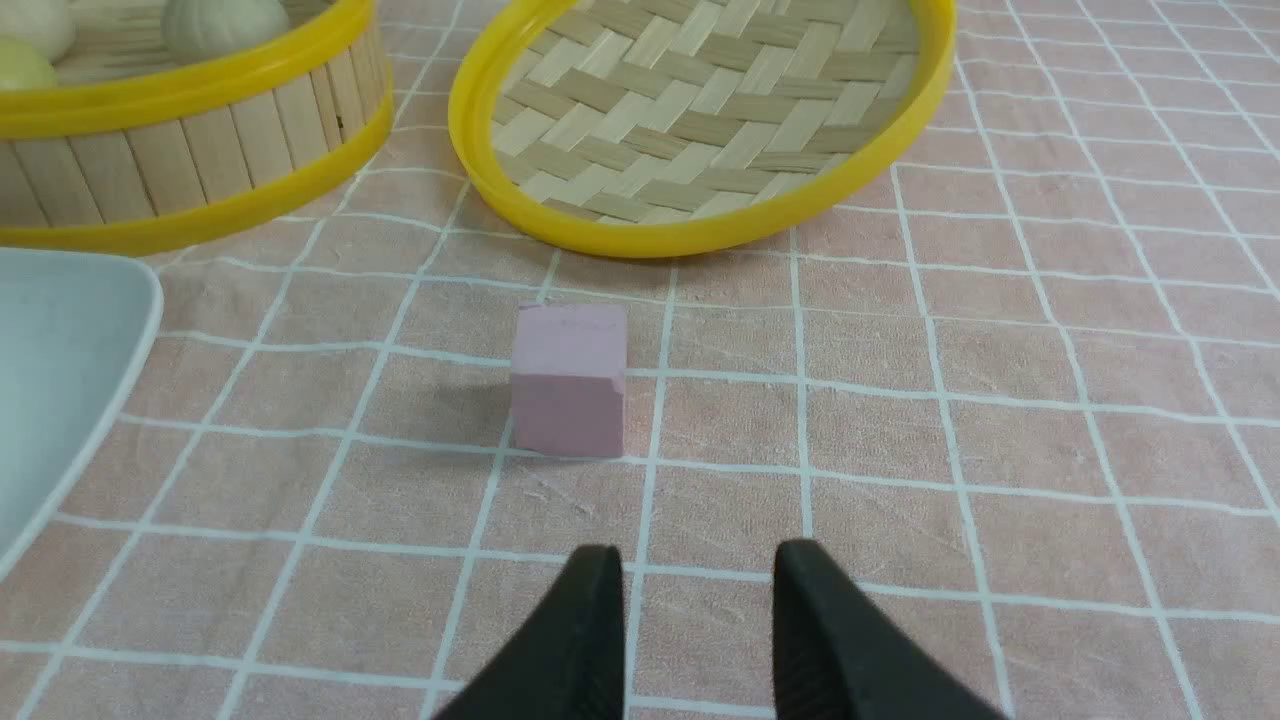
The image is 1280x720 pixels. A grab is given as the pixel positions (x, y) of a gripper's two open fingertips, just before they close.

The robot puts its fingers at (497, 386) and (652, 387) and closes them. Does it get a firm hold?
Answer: Yes

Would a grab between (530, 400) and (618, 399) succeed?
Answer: No

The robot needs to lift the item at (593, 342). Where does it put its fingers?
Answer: [[488, 398], [661, 400]]

